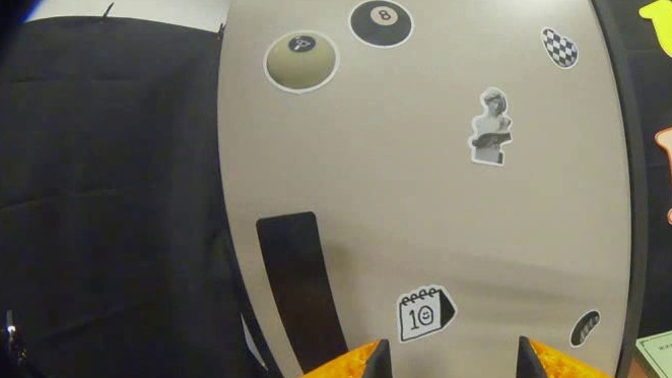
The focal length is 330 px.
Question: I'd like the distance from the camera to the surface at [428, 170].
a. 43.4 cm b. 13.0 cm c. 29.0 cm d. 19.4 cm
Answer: d

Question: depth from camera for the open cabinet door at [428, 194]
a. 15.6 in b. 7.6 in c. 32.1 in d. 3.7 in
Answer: b

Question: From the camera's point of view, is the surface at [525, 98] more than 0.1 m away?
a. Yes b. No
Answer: a

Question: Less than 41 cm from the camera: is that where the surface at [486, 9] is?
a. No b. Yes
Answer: b

